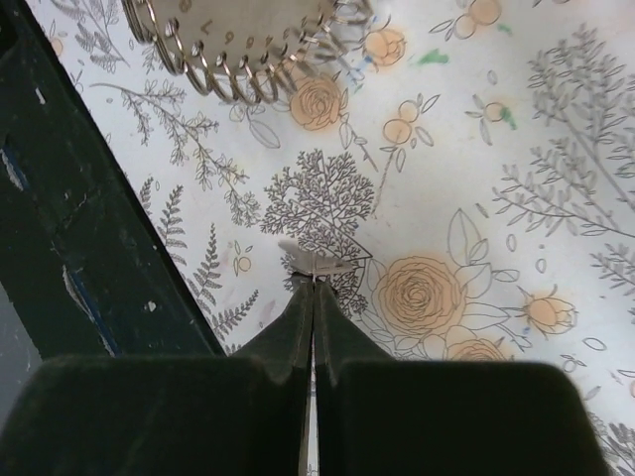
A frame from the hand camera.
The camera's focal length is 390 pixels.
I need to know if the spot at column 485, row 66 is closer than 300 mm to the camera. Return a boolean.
true
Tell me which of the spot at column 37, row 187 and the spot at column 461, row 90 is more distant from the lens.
spot at column 37, row 187
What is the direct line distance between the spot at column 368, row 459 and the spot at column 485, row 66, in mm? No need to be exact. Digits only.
179
